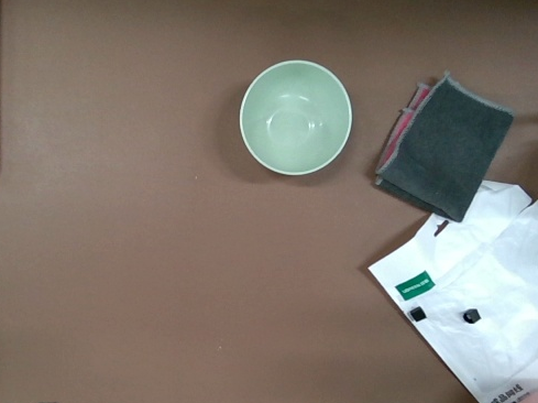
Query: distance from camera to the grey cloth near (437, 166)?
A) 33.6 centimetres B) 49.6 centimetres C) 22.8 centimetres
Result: B) 49.6 centimetres
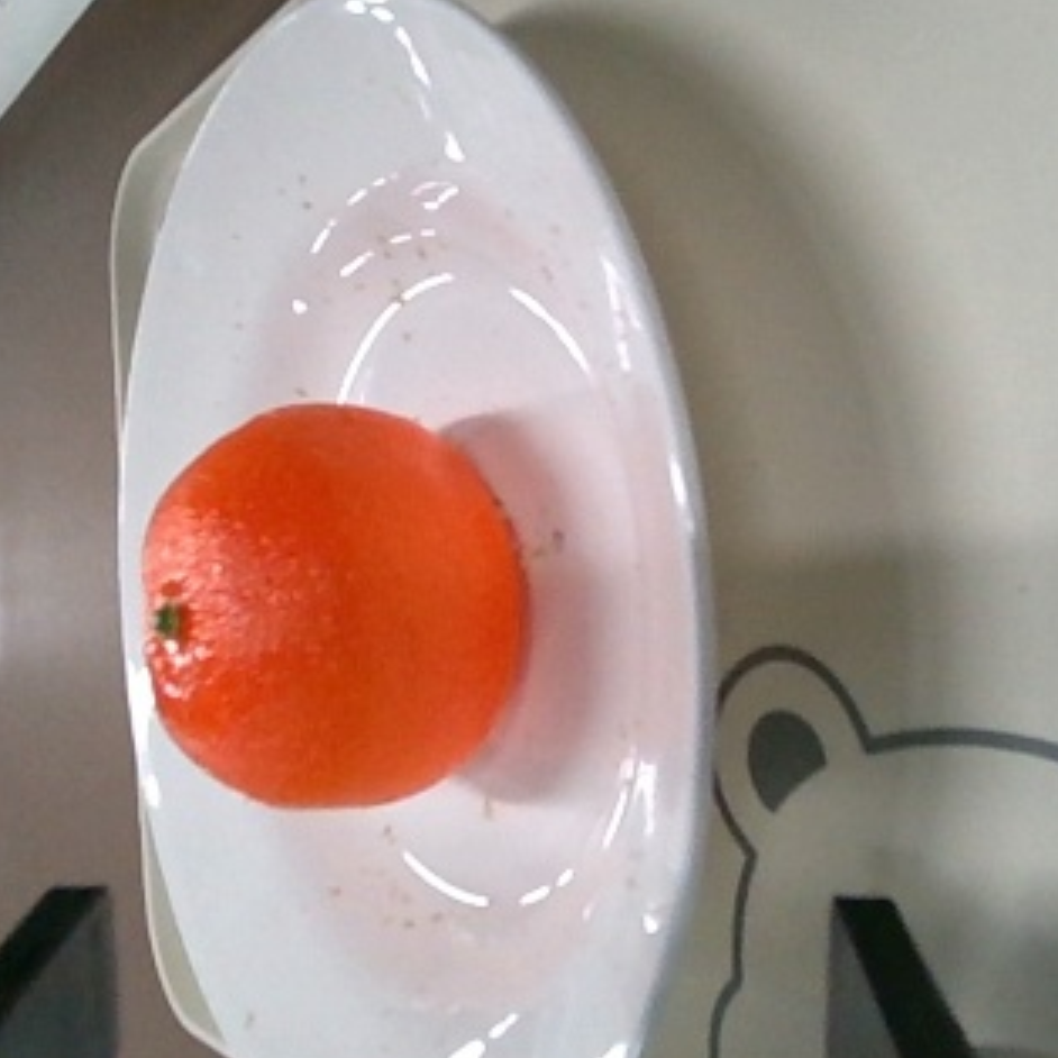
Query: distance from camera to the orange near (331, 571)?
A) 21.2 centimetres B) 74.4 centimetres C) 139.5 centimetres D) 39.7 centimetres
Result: A) 21.2 centimetres
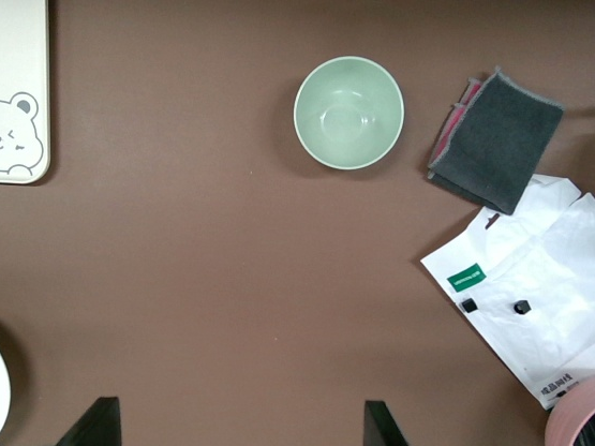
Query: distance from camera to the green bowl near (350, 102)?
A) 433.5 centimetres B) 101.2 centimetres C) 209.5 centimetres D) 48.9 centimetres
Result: D) 48.9 centimetres
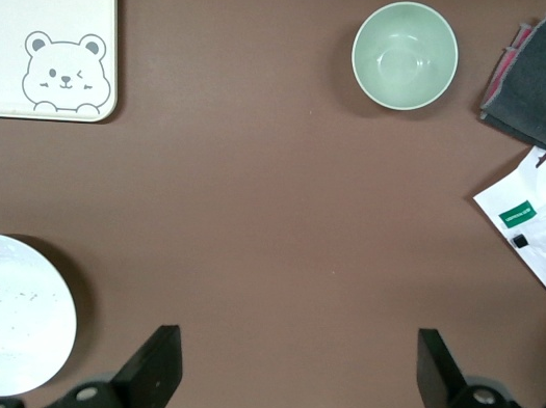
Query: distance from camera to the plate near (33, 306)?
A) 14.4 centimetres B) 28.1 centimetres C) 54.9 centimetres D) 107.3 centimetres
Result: C) 54.9 centimetres
